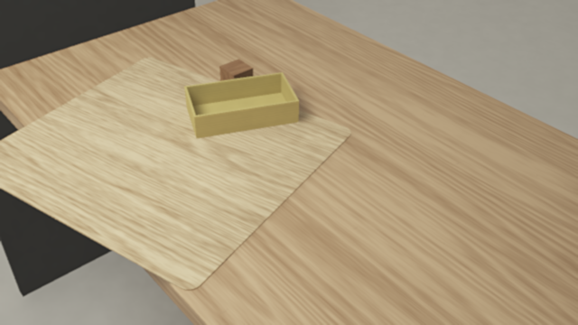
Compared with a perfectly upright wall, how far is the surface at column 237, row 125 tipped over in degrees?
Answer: 0°
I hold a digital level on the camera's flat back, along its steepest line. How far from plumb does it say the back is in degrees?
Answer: 38°
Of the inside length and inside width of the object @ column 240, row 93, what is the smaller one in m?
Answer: 0.068 metres
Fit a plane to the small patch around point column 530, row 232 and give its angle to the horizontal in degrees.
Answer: 0°
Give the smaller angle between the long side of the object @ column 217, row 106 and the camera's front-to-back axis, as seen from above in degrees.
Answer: 73°
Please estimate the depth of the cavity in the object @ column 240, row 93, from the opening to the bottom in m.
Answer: 0.029 metres
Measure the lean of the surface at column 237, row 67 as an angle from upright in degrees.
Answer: 90°
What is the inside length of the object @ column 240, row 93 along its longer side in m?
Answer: 0.124 metres
